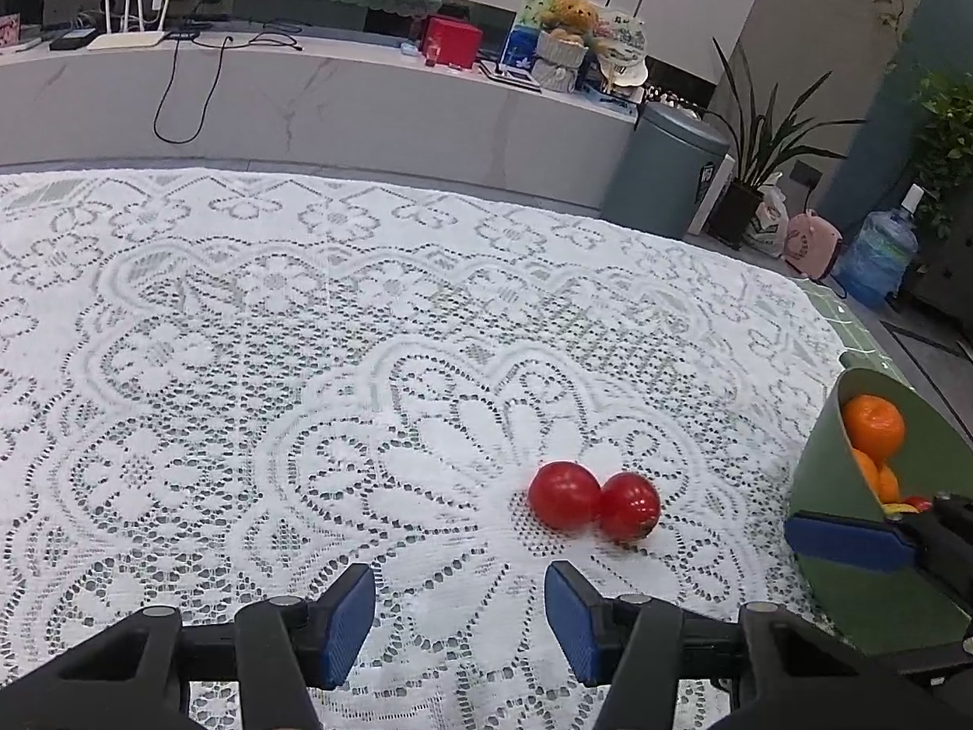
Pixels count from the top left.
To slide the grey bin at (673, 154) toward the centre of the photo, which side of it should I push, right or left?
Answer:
right
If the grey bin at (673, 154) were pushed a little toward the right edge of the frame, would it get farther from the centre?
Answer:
yes
